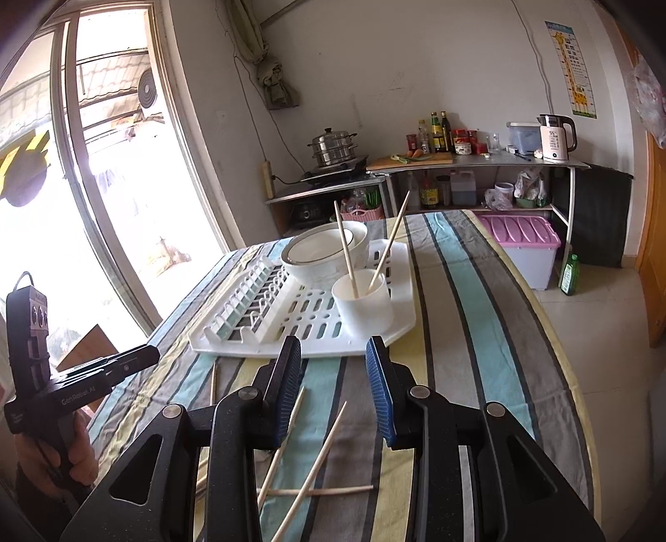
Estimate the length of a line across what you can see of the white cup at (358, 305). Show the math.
Physical span: about 6.2 cm
Edge pixels: (339, 311), (389, 296)
Apparent span = sqrt((389 - 339)^2 + (311 - 296)^2) = 52 px
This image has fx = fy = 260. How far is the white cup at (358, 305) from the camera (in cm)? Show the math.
Depth = focal length * physical span / apparent span = 260 * 6.2 / 52 = 31.0 cm
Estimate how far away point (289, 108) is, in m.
1.51
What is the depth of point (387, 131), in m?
1.41
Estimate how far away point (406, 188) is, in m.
1.43
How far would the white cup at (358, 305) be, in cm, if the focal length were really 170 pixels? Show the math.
Depth = focal length * physical span / apparent span = 170 * 6.2 / 52 = 20.3 cm
